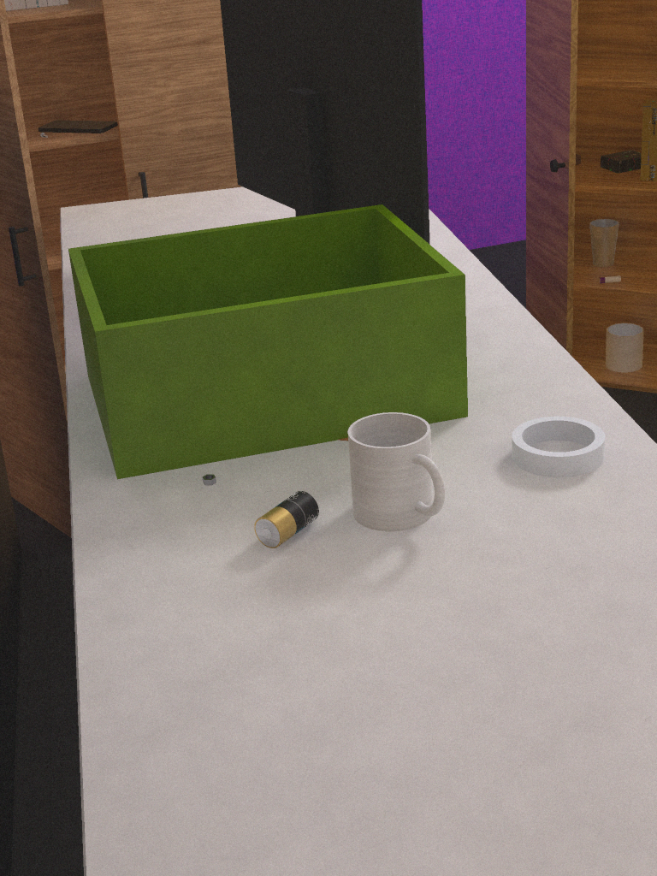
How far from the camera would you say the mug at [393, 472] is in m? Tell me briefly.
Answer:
The camera is 1.26 m from the mug at [393, 472].
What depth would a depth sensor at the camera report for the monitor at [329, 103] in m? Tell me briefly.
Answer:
1.81 m or so.
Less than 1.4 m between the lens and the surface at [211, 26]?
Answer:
no
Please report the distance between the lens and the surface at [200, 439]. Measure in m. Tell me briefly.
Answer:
That's 1.43 m.
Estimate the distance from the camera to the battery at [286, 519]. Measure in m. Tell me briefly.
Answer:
Approximately 1.27 m.
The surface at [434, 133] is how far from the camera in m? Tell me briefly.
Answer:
About 4.06 m from the camera.
